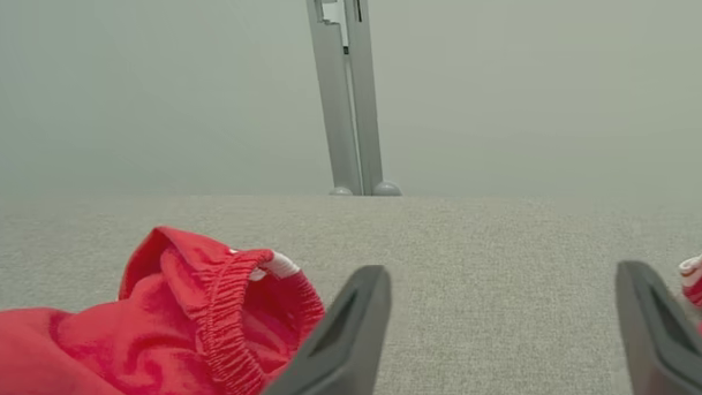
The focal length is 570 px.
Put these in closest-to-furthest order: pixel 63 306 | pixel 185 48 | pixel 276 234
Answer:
pixel 63 306 < pixel 276 234 < pixel 185 48

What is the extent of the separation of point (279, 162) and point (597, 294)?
608 mm

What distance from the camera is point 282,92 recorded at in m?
0.83

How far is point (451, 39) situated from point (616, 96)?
0.762ft

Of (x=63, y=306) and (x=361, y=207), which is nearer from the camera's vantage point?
(x=63, y=306)

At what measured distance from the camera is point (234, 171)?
35.19 inches

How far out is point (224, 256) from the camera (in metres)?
0.30

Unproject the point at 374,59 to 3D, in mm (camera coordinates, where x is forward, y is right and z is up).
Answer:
(786, 32, 183)

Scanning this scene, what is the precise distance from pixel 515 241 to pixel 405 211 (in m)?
0.11

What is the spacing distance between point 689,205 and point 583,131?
32.9 centimetres

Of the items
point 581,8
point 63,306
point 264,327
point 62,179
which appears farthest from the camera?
point 62,179

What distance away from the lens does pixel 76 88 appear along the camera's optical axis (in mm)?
893

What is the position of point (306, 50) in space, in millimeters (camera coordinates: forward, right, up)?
(795, -56, 192)

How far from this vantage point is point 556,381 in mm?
268

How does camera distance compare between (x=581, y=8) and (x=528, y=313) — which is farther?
(x=581, y=8)

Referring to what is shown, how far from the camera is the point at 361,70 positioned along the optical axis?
0.80m

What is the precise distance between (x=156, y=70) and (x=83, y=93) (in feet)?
0.39

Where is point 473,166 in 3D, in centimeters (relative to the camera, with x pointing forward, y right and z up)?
(81.8, 17.5, 4.5)

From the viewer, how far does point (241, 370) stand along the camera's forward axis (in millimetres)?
256

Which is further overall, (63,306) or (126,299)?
(63,306)

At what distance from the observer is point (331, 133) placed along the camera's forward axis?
838mm

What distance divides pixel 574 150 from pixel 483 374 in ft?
1.87

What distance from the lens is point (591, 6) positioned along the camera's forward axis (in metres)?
0.68
